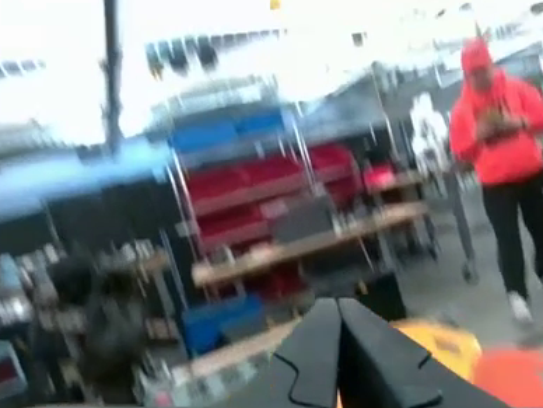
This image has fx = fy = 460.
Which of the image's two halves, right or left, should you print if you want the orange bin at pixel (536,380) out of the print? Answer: left
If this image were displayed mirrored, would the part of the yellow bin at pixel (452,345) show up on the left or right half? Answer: left
